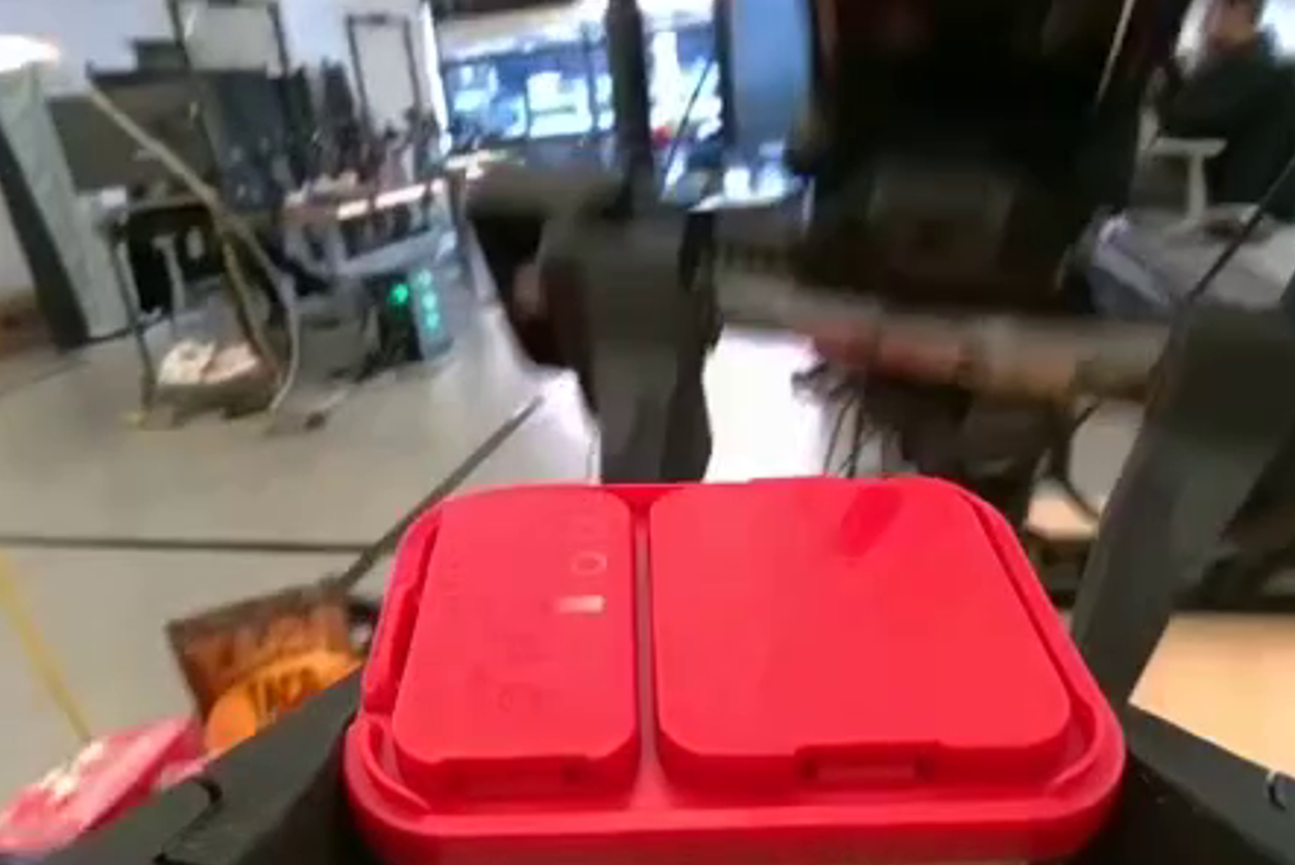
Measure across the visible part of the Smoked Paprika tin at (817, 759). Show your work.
Actual size ≈ 6.3 cm
Edge pixels: (344, 759), (1120, 759)
Size in the image = 1120 - 344 = 776 px
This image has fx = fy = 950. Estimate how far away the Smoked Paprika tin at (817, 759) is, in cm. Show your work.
Distance from the camera = focal length × actual size / size in the image = 950 × 6.3 / 776 = 7.7 cm
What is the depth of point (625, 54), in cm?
105.7
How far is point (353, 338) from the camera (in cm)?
480.9
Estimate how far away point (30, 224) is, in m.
4.847
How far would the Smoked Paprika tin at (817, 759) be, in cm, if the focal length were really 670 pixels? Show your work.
Distance from the camera = focal length × actual size / size in the image = 670 × 6.3 / 776 = 5.4 cm
